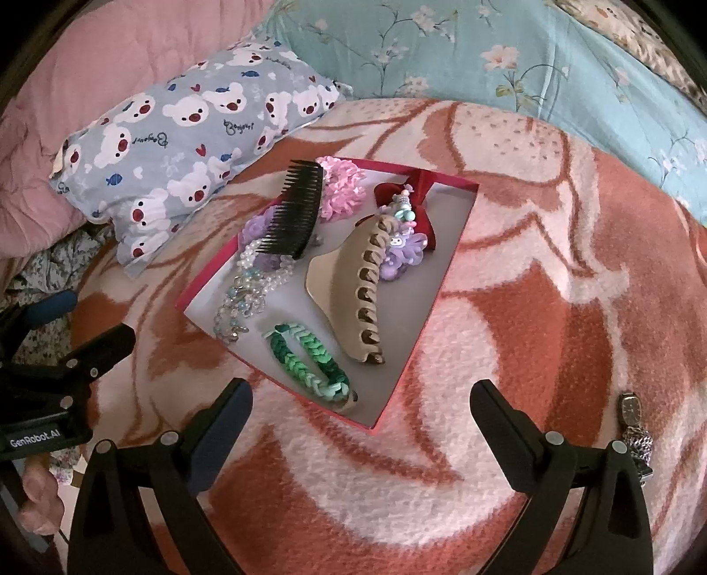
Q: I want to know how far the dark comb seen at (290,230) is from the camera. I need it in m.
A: The distance from the camera to the dark comb seen at (290,230) is 0.252m.
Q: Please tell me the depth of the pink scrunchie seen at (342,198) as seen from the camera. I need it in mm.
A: The estimated depth of the pink scrunchie seen at (342,198) from the camera is 287mm.
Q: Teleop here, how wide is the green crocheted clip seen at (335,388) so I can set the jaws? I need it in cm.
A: To fit around the green crocheted clip seen at (335,388), the fingers should spread 3.2cm.
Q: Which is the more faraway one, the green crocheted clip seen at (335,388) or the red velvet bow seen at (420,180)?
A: Comparing how far the green crocheted clip seen at (335,388) and the red velvet bow seen at (420,180) are from the camera, the farther is the red velvet bow.
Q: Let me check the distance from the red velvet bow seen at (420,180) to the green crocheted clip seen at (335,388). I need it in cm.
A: A straight line from the red velvet bow seen at (420,180) to the green crocheted clip seen at (335,388) would be 23.9cm long.
